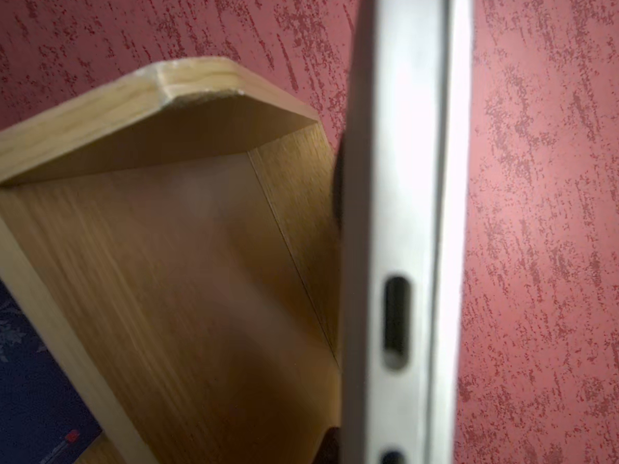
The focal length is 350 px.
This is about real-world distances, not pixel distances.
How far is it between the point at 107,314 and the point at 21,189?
0.05m

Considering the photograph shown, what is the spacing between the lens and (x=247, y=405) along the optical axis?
210mm

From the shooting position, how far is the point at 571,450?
47.8cm

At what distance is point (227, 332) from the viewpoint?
0.22 meters

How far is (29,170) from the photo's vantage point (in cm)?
12.3

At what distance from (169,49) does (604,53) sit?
54.8cm

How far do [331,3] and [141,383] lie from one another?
0.44 meters

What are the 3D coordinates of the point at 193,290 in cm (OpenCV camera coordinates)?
(-6.0, 3.0, 20.4)

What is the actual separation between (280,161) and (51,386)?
24.0 cm

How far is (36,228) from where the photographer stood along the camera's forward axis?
136 millimetres

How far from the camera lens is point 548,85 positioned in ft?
1.33

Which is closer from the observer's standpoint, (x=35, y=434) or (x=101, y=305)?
(x=101, y=305)

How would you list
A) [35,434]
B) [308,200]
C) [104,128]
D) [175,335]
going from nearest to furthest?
[104,128] < [175,335] < [35,434] < [308,200]

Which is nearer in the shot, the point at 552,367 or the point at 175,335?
the point at 175,335

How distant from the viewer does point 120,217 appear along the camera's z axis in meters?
0.17

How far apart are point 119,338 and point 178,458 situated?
0.05 meters

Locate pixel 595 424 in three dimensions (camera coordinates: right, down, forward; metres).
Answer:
(0.446, 0.283, 0.464)

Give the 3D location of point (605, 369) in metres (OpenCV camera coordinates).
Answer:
(0.444, 0.194, 0.447)

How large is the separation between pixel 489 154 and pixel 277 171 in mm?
278

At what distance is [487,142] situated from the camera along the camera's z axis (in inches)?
17.00

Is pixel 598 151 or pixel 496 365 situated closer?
pixel 598 151

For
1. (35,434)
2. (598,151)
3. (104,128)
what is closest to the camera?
(104,128)

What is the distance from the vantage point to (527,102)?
16.33 inches
